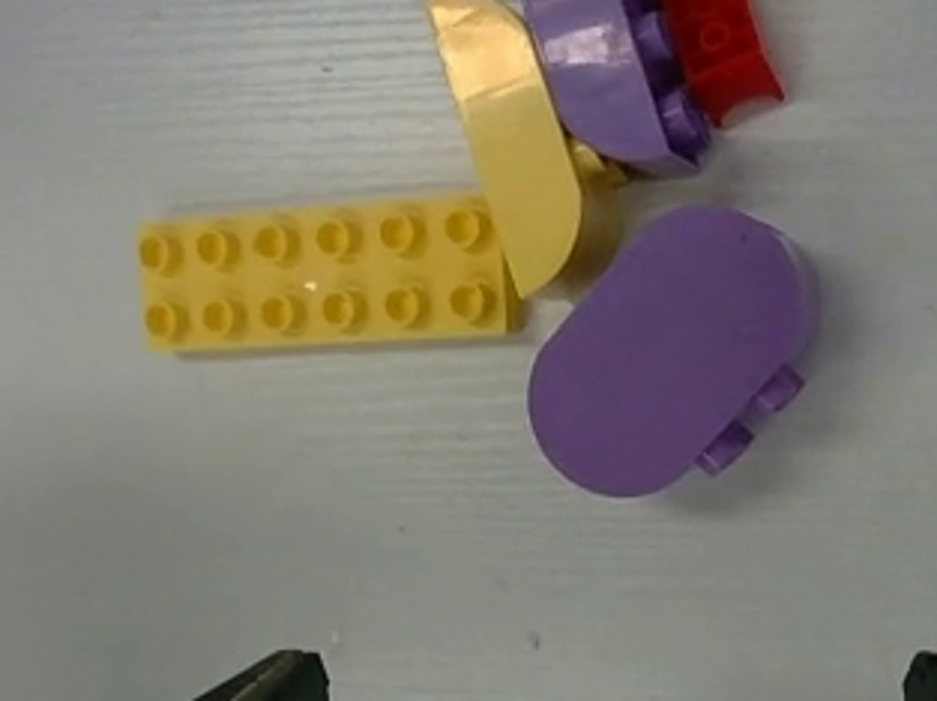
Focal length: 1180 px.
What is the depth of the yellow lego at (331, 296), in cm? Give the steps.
Real size ≈ 3.1 cm
Edges: (325, 207), (335, 345)
Size in the image = √((335 − 325)² + (345 − 207)²) = 138 px
Depth = focal length × real size ÷ size in the image = 1180 × 3.1 ÷ 138 = 26.5 cm
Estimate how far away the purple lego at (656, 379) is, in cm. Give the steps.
Real size ≈ 6.3 cm
Edges: (565, 475), (785, 243)
Size in the image = √((785 − 565)² + (475 − 243)²) = 320 px
Depth = focal length × real size ÷ size in the image = 1180 × 6.3 ÷ 320 = 23.2 cm
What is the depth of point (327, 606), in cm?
29.5
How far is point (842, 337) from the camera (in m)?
0.250
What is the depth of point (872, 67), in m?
0.240
